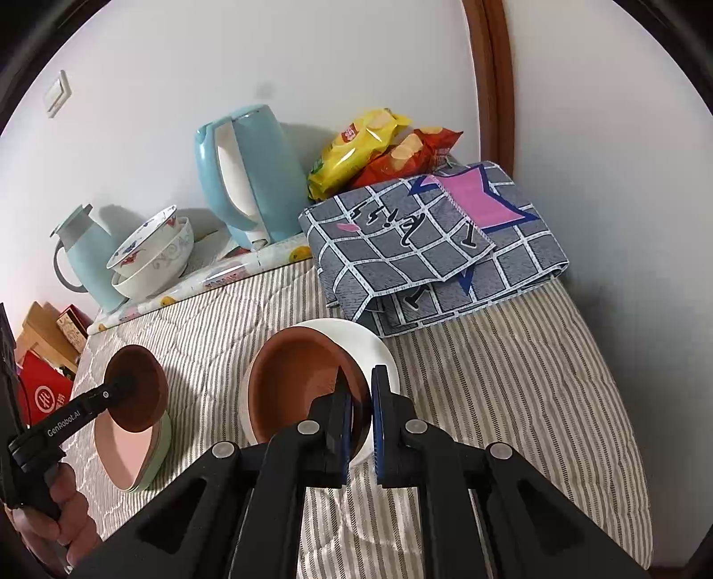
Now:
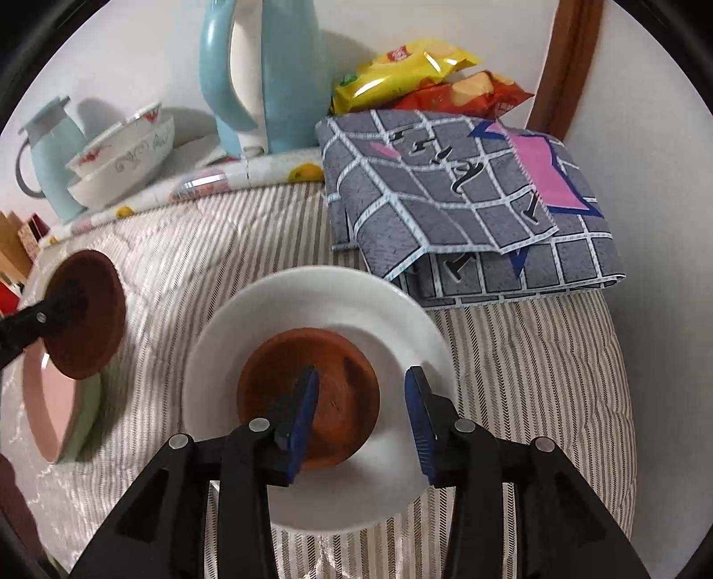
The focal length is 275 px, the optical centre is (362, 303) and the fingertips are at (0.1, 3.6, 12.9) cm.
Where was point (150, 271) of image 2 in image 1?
[199, 343]
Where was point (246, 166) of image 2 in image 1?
[256, 256]
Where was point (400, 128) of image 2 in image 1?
[357, 205]
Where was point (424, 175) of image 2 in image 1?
[378, 239]
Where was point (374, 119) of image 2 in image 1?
[338, 203]
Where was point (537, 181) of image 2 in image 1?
[470, 211]
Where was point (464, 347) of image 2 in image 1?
[428, 357]
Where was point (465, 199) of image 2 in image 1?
[412, 248]
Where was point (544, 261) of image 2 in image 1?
[489, 274]
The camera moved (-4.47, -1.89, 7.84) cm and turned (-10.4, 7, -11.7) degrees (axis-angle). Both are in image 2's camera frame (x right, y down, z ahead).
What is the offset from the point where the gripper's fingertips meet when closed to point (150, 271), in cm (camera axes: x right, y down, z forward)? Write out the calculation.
Match in image 1: (199, 343)
Lens distortion: too large to triangulate
Estimated depth: about 20.6 cm
Right of the camera: about -20.4 cm
Down from the camera: about -3.2 cm
Offset = (right, down, depth) - fingertips = (-20.4, -3.2, 20.6) - (0.1, 3.6, 12.9) = (-20.5, -6.8, 7.7) cm
Between the fingers? no
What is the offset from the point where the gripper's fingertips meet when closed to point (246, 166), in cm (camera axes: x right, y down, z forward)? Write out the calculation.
Match in image 1: (256, 256)
Lens distortion: too large to triangulate
Estimated depth: about 22.9 cm
Right of the camera: about -11.4 cm
Down from the camera: about -13.5 cm
Offset = (right, down, depth) - fingertips = (-11.4, -13.5, 22.9) - (0.1, 3.6, 12.9) = (-11.5, -17.1, 10.0) cm
Between the fingers? no
